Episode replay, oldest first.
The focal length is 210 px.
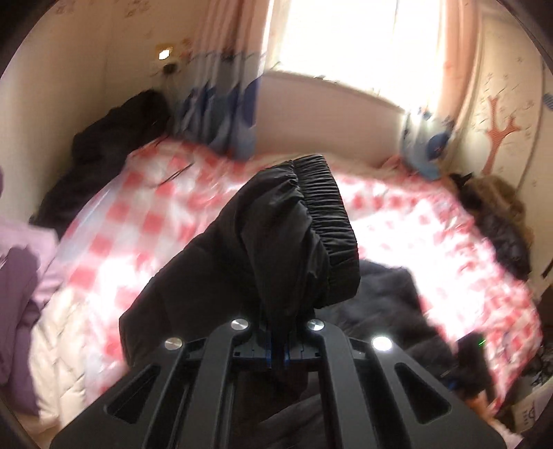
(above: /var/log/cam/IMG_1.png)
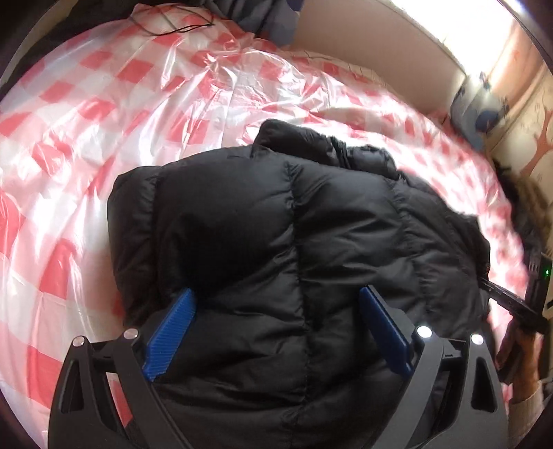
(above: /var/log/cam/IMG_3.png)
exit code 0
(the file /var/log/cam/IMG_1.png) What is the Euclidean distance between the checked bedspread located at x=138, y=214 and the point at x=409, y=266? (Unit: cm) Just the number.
82.7
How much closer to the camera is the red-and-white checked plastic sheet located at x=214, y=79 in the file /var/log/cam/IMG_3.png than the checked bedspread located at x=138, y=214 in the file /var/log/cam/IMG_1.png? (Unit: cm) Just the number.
17.2
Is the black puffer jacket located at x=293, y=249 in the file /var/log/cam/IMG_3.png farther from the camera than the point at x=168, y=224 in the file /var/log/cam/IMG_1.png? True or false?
false
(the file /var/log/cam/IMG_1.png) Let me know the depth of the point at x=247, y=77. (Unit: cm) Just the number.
62.6
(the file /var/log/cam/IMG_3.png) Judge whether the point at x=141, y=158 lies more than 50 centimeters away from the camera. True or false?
false
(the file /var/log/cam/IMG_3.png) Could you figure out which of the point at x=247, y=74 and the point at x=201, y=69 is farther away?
point at x=247, y=74
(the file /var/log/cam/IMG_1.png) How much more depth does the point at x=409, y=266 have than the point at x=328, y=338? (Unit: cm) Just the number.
51.8
